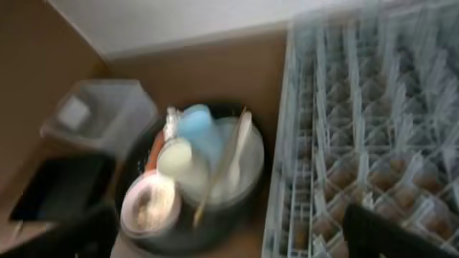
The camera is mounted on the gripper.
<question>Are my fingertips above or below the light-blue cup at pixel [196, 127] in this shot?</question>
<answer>Below</answer>
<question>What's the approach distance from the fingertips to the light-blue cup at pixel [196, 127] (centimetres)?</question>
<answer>34.1 centimetres</answer>
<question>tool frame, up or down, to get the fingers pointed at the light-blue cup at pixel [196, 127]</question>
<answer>Down</answer>
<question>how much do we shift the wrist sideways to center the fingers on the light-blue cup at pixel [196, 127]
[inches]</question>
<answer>Left: 2.4 inches</answer>
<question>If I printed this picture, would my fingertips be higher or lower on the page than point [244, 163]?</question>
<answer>Lower</answer>
